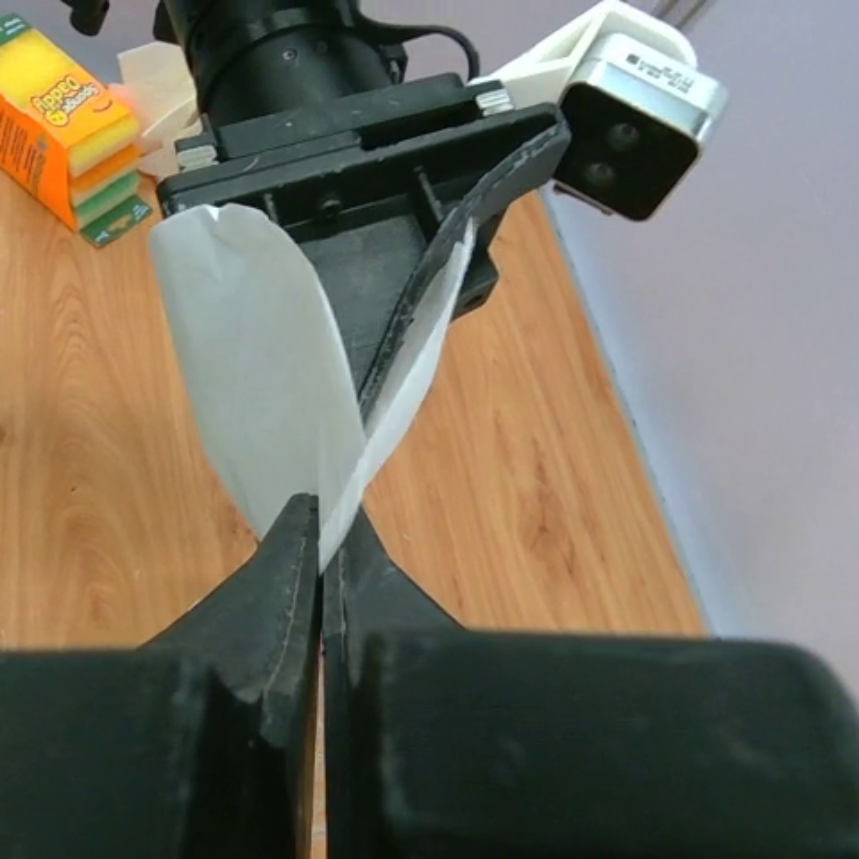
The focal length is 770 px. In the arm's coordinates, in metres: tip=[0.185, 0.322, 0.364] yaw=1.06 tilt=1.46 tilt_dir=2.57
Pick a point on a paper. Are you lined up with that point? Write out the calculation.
Paper: pixel (289, 446)
Where the gripper would land if lowered straight down: (21, 766)
Error right in the image ≈ 0.000 m
Error up in the image ≈ 0.016 m
Image right, in the arm's axes = (cos(yaw), sin(yaw)) = (cos(1.06), sin(1.06)) = (0.489, 0.872)
Image up, in the arm's axes = (-sin(yaw), cos(yaw)) = (-0.872, 0.489)
Move = error right × image right + error up × image up = 0.000 × (0.489, 0.872) + 0.016 × (-0.872, 0.489) = (-0.014, 0.008) m
Goal = tip + move = (0.185, 0.322) + (-0.014, 0.008) = (0.171, 0.330) m
Length of the move = √((-0.014)² + 0.008²) = 0.016 m
Lined up (within 0.02 m)? 0.016 < 0.02, so yes
